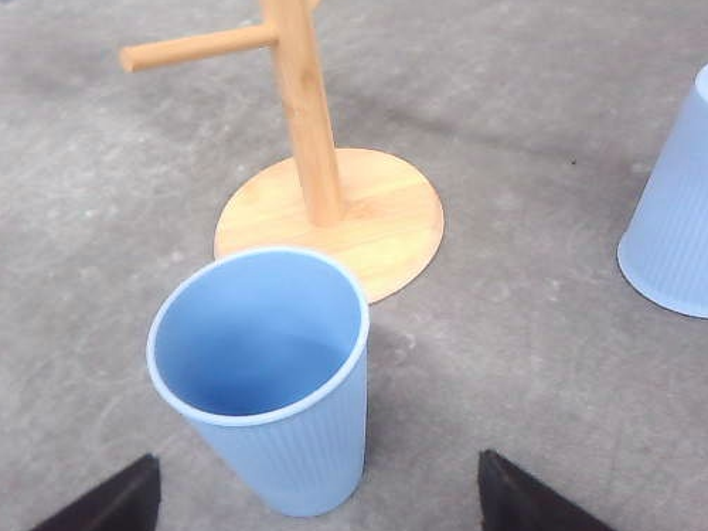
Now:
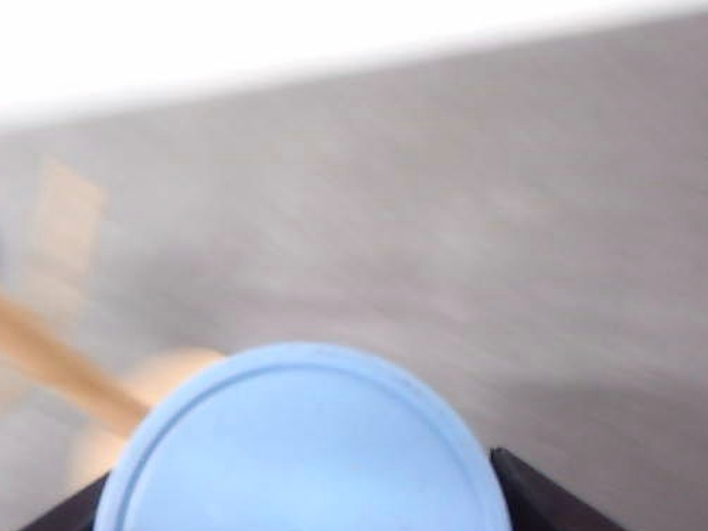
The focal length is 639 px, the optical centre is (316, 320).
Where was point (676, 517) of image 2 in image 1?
out of view
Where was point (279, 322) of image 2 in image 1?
[436, 138]
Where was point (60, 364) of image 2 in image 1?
[307, 38]
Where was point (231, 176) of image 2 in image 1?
[390, 11]
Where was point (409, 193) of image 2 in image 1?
[591, 65]
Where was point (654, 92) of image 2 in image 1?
out of view
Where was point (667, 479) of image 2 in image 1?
out of view
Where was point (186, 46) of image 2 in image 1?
out of view
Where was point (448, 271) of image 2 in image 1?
[628, 132]
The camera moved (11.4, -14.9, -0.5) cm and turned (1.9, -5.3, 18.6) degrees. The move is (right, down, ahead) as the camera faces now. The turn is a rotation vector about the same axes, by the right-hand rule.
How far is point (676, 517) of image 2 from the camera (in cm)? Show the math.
In image 1: out of view, so can't triangulate
Depth by eye ≈ 28.8 cm
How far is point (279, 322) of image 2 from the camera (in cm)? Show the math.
In image 1: (436, 138)
Lens distortion: small
With the camera's turn undone = (436, 138) rotated by (-1.9, 5.3, -18.6) degrees = (434, 119)
Disparity in y = 119 − 322 = -203 px
Pixels from centre = 119 − 320 = -201 px
Depth = (focal length × move down − pixels from centre × move ahead) ÷ disparity = (639 × (-14.9) − (-201) × (-0.5)) ÷ (-203) = (-9521.1 − 100.5) ÷ (-203) = -9621.6 ÷ (-203) = 47.4 cm
